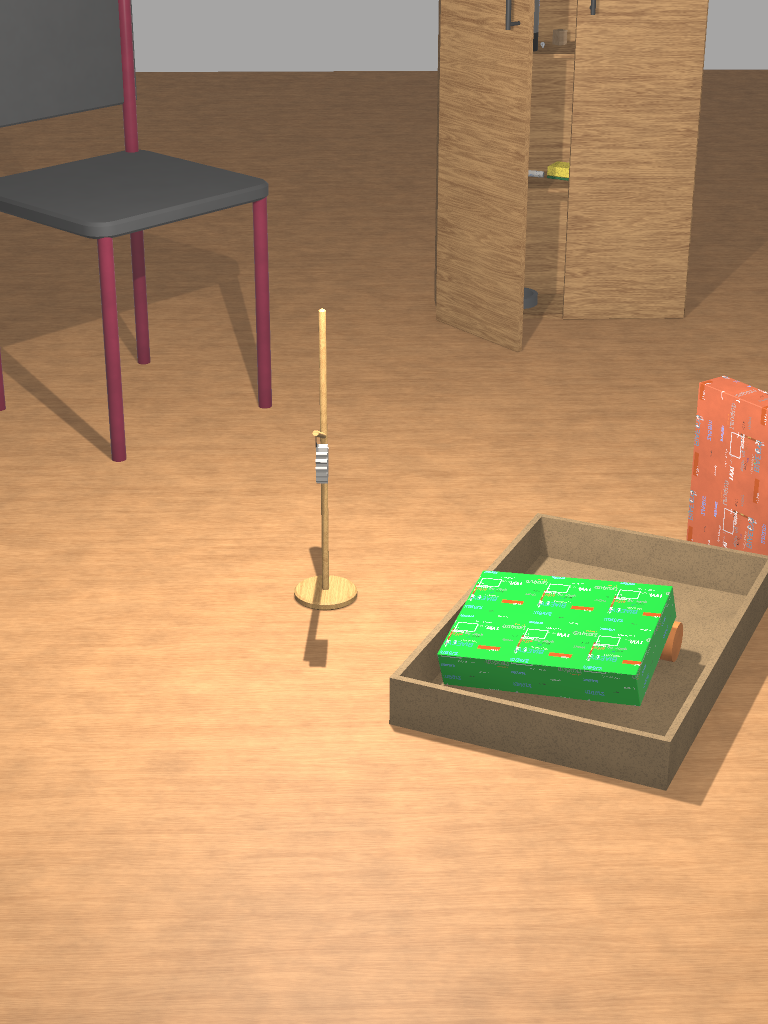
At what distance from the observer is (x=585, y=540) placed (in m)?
2.914

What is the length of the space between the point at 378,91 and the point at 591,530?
3924 millimetres

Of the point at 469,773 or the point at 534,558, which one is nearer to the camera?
the point at 469,773

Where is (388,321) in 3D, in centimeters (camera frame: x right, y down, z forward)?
(1.0, -44.0, 408.4)

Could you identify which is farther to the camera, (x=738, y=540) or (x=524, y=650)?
(x=738, y=540)

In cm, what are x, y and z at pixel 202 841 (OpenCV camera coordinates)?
(-22.8, 41.4, 222.3)

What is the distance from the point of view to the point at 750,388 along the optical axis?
9.293 feet

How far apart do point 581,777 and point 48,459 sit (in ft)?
4.605

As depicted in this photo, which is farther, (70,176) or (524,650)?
(70,176)

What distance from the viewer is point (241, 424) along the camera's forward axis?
3.502 meters

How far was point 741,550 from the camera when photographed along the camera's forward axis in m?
2.872

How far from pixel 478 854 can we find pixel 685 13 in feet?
7.437

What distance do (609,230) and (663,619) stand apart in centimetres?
167.9

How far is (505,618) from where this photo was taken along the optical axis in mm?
2580

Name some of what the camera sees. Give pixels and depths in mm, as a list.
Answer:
- gear (322, 463): 2519 mm

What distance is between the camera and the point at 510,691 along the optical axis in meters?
2.529

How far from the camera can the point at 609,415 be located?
3.551 meters

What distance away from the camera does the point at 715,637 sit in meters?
2.704
